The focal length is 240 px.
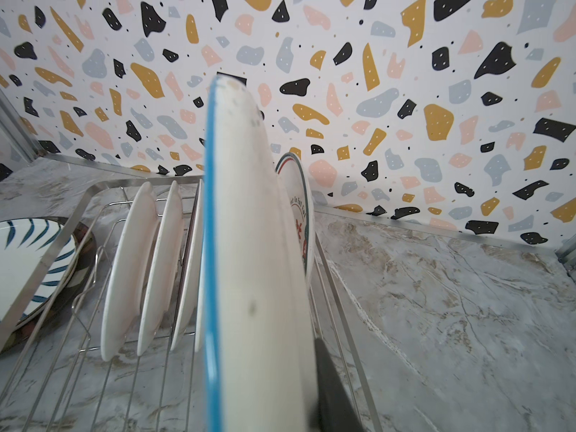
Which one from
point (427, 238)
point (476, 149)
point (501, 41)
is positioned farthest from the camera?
point (427, 238)

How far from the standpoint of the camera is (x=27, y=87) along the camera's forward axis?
502 mm

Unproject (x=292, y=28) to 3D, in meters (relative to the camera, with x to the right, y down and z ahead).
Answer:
(0.007, -0.252, 0.344)

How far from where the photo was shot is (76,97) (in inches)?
19.46

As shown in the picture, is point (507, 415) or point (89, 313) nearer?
point (507, 415)

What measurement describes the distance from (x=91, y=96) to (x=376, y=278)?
2.053 ft

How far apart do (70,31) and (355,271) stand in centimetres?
60.9

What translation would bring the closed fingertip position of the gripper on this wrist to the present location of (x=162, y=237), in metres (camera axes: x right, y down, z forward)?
(-0.111, -0.032, 0.121)

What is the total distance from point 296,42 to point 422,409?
1.578ft

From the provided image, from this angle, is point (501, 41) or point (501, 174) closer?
point (501, 41)

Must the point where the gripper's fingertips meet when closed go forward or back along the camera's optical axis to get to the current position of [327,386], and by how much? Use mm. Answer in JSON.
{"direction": "back", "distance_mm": 27}

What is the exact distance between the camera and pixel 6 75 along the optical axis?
0.491m

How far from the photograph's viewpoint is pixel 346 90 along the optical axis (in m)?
0.381

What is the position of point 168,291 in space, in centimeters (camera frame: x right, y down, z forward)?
(-11.6, 6.9, 24.0)

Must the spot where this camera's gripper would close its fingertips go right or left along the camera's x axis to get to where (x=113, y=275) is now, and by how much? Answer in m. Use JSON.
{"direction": "left", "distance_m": 0.143}

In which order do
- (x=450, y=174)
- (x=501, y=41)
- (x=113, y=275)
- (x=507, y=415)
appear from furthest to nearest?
1. (x=450, y=174)
2. (x=501, y=41)
3. (x=507, y=415)
4. (x=113, y=275)

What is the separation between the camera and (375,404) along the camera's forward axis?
28.2 centimetres

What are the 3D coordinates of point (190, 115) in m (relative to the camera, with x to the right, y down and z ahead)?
(-0.187, -0.181, 0.470)

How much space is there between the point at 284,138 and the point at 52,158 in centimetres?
57.4

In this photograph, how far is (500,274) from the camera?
0.408 meters

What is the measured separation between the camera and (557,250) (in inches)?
18.57

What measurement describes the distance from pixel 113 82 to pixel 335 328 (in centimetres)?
55.9

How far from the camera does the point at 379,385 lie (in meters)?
0.295

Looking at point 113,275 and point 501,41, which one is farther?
point 501,41

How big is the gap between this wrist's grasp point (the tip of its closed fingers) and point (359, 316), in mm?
290

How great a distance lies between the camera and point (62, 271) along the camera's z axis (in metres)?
0.357

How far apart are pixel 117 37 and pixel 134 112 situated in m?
0.122
